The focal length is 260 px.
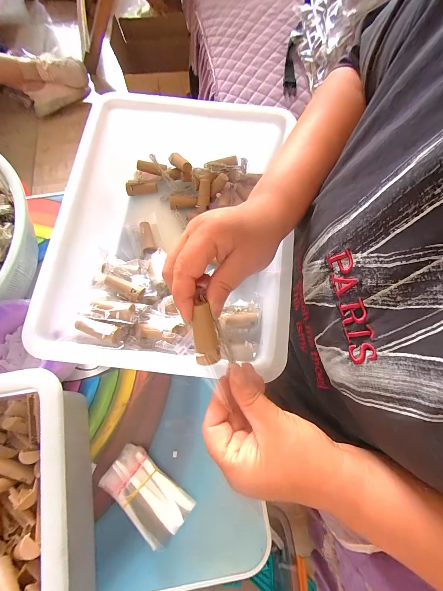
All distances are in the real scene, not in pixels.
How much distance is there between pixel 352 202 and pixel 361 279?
5.9 centimetres

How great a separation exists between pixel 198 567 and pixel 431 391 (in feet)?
1.160

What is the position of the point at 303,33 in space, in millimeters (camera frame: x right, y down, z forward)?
(186, -593, 579)

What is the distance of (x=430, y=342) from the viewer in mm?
159

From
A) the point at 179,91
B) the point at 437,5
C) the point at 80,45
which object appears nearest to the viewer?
the point at 437,5

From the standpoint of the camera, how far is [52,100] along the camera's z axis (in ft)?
3.583

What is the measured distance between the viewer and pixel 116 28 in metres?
0.973

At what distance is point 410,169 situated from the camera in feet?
0.506

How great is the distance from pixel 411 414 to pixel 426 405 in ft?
0.041

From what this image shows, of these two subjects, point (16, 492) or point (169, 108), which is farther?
point (169, 108)

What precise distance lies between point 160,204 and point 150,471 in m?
0.400

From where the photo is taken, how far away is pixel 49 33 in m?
1.272

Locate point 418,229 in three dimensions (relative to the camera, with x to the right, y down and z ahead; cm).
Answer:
(12.2, -4.1, 15.8)

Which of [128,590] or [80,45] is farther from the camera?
[80,45]

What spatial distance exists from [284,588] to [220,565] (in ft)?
1.612

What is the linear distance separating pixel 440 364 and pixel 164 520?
352 millimetres

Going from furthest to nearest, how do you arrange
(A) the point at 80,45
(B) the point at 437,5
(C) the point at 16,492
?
(A) the point at 80,45 > (C) the point at 16,492 > (B) the point at 437,5

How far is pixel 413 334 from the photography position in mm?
168

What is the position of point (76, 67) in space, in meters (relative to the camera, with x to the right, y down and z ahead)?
(-0.574, -0.901, 1.014)

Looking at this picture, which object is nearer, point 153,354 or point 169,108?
point 153,354

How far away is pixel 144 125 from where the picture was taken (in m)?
0.400

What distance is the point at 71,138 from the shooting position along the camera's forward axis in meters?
1.099

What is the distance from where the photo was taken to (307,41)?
0.573 meters
